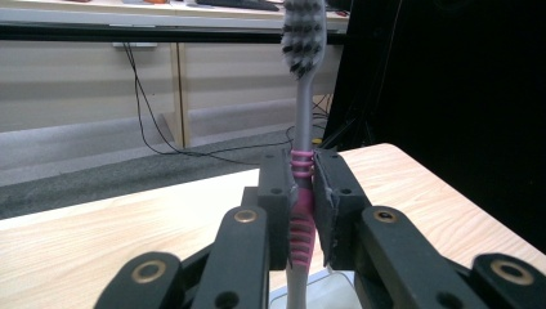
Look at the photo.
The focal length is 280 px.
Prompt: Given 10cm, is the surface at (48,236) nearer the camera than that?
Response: No.

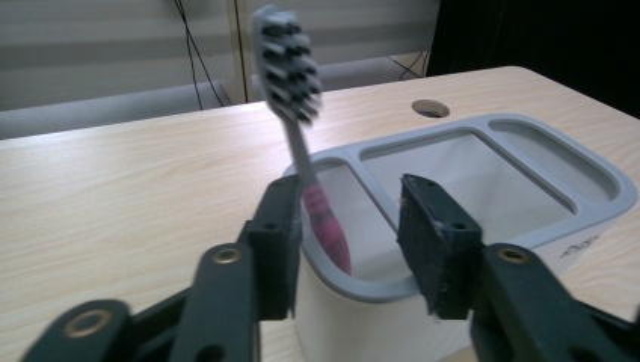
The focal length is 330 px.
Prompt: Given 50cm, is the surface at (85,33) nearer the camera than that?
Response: No.

